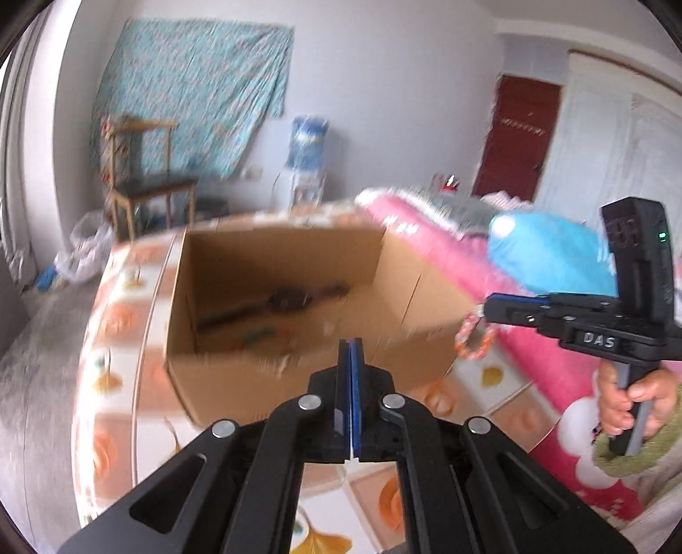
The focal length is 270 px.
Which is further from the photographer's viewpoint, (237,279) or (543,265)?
(543,265)

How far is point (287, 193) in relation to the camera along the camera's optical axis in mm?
1835

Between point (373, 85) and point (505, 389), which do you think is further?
point (373, 85)

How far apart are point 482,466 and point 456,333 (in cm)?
22.5

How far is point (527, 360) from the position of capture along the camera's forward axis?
0.365m

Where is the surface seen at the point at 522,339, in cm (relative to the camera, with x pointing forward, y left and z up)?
(39.6, -32.1, -11.0)

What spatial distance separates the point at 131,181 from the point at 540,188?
3.215m

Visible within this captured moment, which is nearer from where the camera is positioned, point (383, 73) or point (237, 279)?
point (237, 279)

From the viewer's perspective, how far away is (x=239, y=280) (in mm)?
370

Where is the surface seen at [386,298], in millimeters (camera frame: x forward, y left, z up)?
(430, -73, -34)

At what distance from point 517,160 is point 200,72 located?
2858mm

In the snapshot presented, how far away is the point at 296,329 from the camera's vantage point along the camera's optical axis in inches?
13.72

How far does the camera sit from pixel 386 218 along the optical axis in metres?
0.745

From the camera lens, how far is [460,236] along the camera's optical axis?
705 mm

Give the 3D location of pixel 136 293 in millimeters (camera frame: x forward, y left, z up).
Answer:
(339, 320, -23)

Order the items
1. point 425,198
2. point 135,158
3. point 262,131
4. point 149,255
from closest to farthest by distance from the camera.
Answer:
point 149,255 < point 425,198 < point 135,158 < point 262,131

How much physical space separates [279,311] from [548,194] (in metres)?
2.768

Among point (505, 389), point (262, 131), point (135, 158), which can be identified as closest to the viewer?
point (505, 389)

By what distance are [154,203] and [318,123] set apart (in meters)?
1.197

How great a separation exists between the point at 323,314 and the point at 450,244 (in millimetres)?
388

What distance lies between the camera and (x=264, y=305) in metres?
0.364

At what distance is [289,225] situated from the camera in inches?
14.28

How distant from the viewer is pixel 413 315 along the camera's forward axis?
0.372 m
